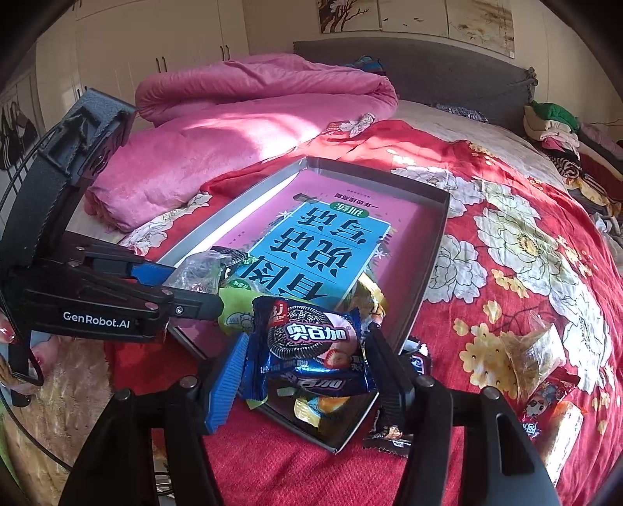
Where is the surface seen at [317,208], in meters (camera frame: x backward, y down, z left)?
(-0.291, -0.079, -0.011)

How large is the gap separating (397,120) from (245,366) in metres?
0.70

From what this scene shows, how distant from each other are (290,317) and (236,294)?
6.9 cm

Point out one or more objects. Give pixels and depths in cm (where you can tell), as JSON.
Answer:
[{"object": "blue cookie pack", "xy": [312, 339], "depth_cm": 11.3}, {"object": "brown wrapper", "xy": [389, 436], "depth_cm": 11.2}, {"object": "rolled pink quilt", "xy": [234, 117], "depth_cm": 43.3}, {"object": "red cartoon pack", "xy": [545, 397]}, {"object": "clear bag", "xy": [534, 358]}]

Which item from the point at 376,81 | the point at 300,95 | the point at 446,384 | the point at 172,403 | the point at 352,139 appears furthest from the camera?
the point at 376,81

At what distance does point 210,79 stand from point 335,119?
0.42m

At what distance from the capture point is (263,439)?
12.8 cm

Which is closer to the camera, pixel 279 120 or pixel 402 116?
pixel 279 120

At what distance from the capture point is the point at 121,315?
7.9cm

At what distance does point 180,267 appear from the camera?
154mm

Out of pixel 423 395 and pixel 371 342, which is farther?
pixel 371 342

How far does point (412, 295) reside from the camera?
19.0cm

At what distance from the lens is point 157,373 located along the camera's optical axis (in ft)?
0.53

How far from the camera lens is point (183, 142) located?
1.059 feet

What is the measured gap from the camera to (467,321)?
0.544 feet

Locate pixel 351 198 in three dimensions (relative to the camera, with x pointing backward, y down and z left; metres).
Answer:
(-0.300, -0.097, -0.055)

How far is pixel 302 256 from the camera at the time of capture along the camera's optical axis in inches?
9.23

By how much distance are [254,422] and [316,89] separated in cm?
86.0
